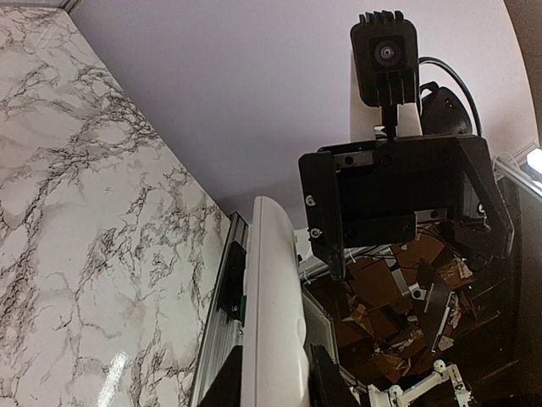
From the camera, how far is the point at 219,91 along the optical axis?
0.60 m

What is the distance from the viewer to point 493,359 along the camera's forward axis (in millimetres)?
3255

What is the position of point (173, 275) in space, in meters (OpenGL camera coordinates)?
(-0.168, -0.109, -0.438)

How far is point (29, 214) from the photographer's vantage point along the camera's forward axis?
0.827ft

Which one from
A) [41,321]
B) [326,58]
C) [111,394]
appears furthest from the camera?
[326,58]

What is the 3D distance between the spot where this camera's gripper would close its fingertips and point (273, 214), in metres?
0.07

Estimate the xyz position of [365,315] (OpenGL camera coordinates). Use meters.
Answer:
(0.763, -0.904, -2.259)

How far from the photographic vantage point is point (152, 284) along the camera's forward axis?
391mm

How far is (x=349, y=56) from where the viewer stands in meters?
0.56

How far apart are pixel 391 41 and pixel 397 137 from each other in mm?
63

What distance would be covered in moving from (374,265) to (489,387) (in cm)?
328.7

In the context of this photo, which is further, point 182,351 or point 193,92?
point 193,92

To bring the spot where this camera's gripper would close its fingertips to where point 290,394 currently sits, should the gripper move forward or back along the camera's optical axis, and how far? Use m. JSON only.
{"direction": "back", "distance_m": 0.032}

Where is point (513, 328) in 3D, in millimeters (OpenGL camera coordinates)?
(3754, -1884, -3170)

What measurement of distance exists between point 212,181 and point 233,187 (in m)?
0.06

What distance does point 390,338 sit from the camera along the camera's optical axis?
9.372 ft

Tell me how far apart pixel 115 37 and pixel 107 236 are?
0.49 m

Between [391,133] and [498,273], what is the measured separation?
4006 millimetres

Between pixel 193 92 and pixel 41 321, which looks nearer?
pixel 41 321

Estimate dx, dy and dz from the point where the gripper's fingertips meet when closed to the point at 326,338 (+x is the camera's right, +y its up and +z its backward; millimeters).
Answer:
(163, -369, -768)

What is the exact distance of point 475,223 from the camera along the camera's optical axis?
14.5 centimetres

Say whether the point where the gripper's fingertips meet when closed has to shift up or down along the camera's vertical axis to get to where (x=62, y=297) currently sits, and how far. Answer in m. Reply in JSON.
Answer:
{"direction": "down", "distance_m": 0.046}

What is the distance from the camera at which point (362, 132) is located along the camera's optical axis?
7.11 inches

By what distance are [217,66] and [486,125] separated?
706 mm

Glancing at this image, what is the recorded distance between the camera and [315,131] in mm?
642

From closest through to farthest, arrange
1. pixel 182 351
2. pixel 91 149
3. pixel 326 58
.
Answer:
pixel 182 351 < pixel 91 149 < pixel 326 58

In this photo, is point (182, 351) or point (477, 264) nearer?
point (182, 351)
